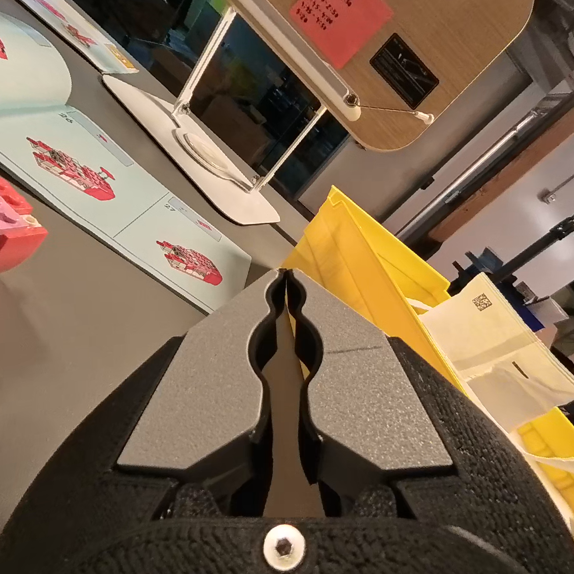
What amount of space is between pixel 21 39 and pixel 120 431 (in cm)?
29.2

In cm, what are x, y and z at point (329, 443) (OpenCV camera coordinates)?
(0.8, 3.1, 6.8)

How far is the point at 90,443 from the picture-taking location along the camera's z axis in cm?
6.7

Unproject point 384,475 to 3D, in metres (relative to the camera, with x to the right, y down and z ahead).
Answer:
(0.018, 0.034, 0.062)

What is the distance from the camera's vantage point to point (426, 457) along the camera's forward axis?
0.064 metres

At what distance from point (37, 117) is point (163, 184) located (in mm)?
101

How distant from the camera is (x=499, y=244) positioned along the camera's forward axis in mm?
4470

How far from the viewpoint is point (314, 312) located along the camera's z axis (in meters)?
0.106

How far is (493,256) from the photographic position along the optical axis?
2.302 meters

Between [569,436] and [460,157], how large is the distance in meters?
4.195

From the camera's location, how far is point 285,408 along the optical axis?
227mm

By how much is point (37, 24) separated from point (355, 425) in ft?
1.629

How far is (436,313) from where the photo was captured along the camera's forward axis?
30.1 centimetres

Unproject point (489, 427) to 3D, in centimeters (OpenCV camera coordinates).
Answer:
(4.1, 2.9, 7.0)

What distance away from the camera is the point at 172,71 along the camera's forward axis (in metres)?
2.670

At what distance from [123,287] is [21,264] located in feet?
0.160

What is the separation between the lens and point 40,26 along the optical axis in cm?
37.1

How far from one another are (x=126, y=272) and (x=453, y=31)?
411 mm
